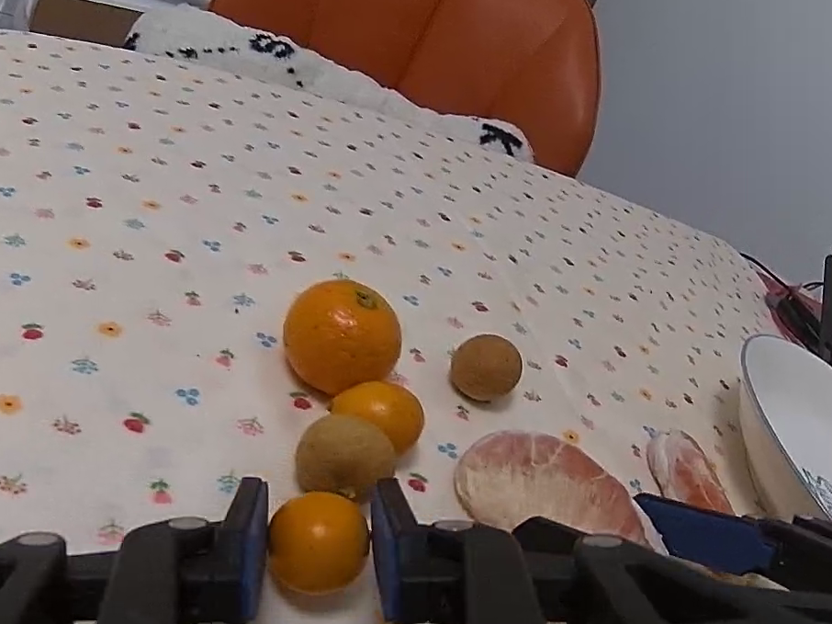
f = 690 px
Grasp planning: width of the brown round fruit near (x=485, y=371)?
It's about 2.6 cm across.
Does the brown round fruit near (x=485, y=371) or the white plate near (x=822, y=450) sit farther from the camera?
Probably the white plate.
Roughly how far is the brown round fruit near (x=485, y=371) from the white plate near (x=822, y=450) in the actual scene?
Around 25.8 cm, point to point.
